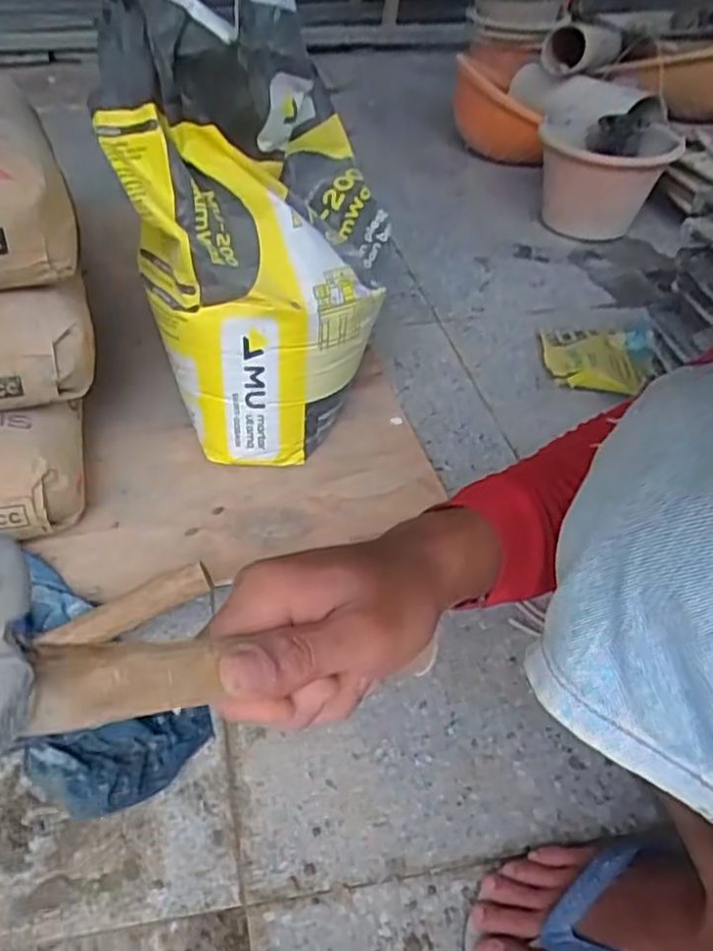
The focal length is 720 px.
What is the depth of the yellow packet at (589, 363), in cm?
104.2
